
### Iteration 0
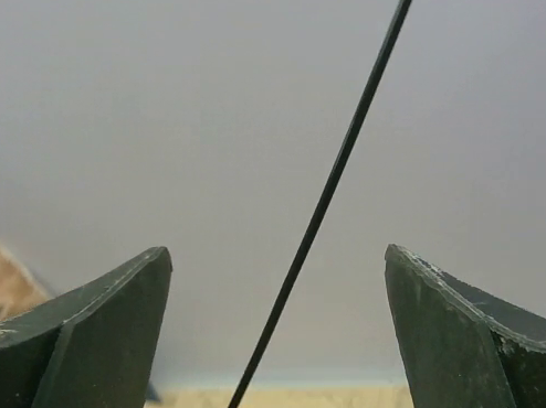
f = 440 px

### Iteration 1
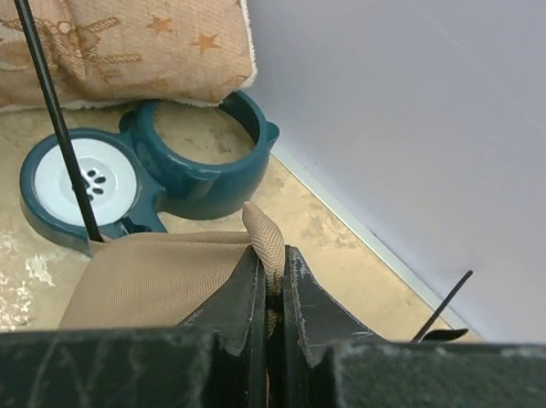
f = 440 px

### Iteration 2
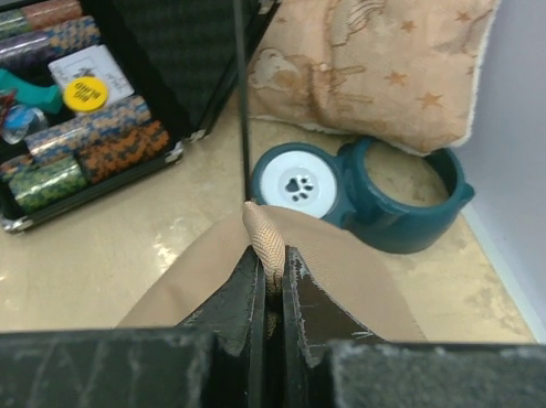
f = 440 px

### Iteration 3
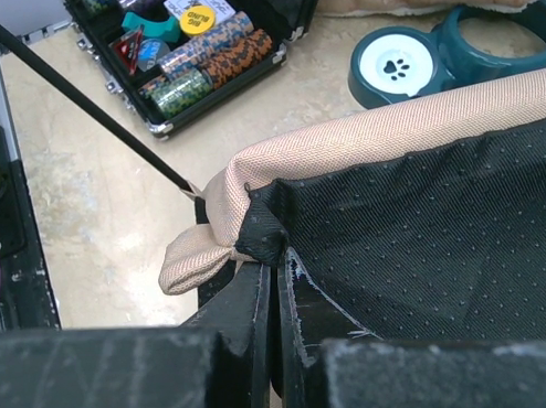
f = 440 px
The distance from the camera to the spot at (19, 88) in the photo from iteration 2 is 507 mm.
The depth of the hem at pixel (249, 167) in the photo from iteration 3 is 132 mm.
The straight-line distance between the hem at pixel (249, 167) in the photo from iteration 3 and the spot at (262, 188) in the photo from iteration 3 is 8 mm.
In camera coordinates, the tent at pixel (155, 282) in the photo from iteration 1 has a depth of 178 mm.
